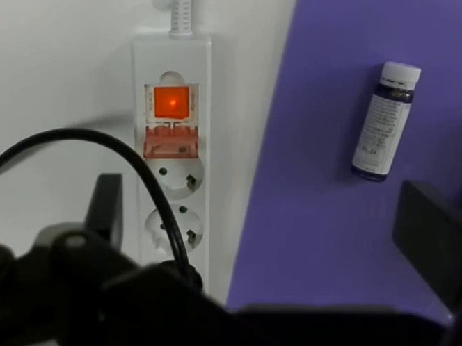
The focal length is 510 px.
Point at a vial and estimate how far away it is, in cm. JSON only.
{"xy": [394, 92], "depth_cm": 32.5}
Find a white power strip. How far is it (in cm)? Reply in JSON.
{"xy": [171, 60], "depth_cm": 30.6}
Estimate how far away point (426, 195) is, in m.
0.14
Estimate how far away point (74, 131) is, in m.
0.35
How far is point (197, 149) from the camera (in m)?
0.32
